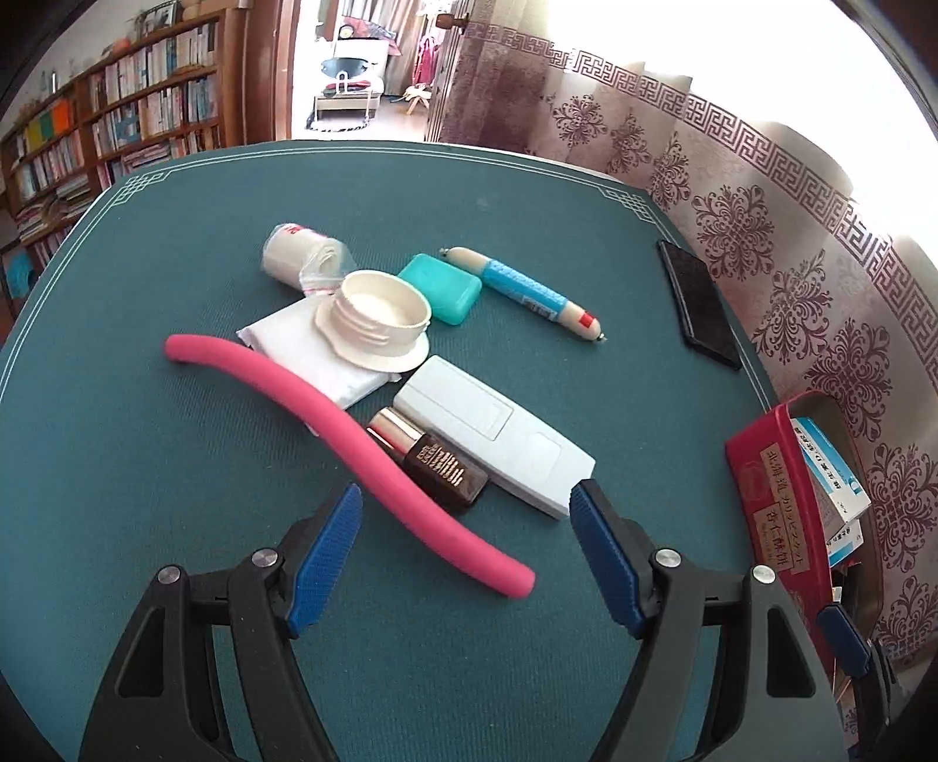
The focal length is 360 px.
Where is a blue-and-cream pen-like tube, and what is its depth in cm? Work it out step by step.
Pixel: (528, 290)
Endpoints: (448, 248), (604, 335)
Size in pixels = sqrt((604 - 448)^2 + (335 - 248)^2) = 179 px
True size: about 12.3 cm
Distance = focal length * true size / size in pixels = 360 * 12.3 / 179 = 24.7 cm
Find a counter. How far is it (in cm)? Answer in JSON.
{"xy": [176, 480], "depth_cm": 13.5}
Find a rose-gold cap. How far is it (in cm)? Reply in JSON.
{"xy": [397, 428], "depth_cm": 16.1}
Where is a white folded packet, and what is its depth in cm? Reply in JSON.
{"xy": [305, 357], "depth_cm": 16.7}
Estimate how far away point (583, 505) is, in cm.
10.3
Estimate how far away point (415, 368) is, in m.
0.199
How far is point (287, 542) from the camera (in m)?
0.078
